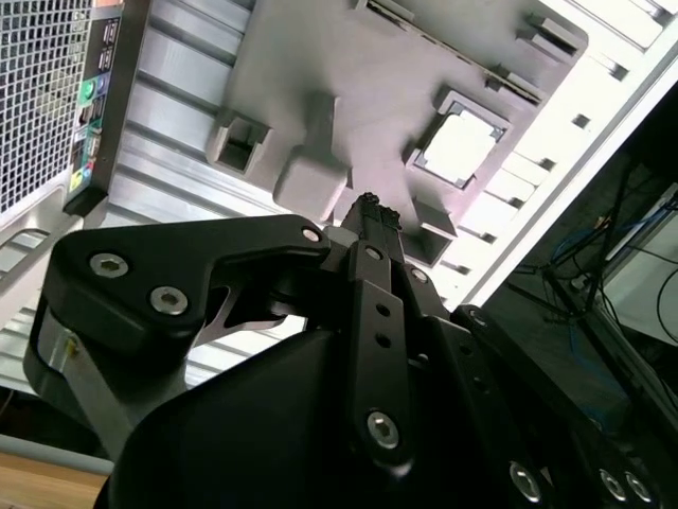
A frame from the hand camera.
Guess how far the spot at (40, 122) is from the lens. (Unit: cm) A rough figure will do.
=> 23 centimetres.
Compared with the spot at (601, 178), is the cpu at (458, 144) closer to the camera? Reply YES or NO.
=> YES.
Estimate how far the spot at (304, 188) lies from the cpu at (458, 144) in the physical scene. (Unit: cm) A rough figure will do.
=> 16 centimetres.
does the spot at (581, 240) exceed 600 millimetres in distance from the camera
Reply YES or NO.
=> YES.
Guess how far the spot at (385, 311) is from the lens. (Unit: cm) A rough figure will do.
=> 10 centimetres.
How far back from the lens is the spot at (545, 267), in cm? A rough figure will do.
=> 129 centimetres.
